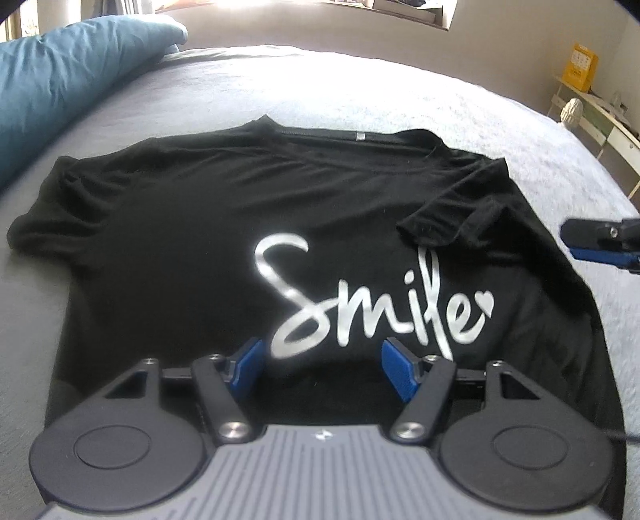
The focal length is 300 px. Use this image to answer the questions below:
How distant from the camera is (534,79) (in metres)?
1.10

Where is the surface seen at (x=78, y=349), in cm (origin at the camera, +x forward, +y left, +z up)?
(13.7, 15.9, -5.0)

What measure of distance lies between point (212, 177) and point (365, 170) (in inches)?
5.56

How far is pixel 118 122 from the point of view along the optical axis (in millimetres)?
348

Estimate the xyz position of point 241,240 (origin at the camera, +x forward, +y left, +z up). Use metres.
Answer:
(0.200, 0.059, 0.021)

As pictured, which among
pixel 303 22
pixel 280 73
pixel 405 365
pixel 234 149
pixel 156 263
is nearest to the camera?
pixel 405 365

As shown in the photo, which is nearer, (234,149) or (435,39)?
(234,149)

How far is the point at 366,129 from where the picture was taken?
1.147 feet

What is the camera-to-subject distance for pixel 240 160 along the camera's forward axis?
0.26 metres

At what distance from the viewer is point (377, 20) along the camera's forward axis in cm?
97.6

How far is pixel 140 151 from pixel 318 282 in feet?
0.80

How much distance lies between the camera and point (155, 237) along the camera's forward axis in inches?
7.68

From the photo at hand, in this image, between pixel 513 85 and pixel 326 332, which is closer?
pixel 326 332

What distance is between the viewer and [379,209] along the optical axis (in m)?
0.23

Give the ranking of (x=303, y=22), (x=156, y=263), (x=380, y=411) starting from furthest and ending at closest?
(x=303, y=22), (x=156, y=263), (x=380, y=411)

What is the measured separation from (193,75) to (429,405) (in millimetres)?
634

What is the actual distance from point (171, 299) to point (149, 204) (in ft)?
0.34

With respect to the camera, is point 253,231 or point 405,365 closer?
point 405,365

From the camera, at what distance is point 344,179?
0.843ft

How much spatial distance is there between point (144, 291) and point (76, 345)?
6.3 cm

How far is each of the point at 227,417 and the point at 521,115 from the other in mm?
869

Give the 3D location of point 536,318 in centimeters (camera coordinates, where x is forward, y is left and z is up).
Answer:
(18.9, -16.4, -3.7)

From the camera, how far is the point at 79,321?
148 mm
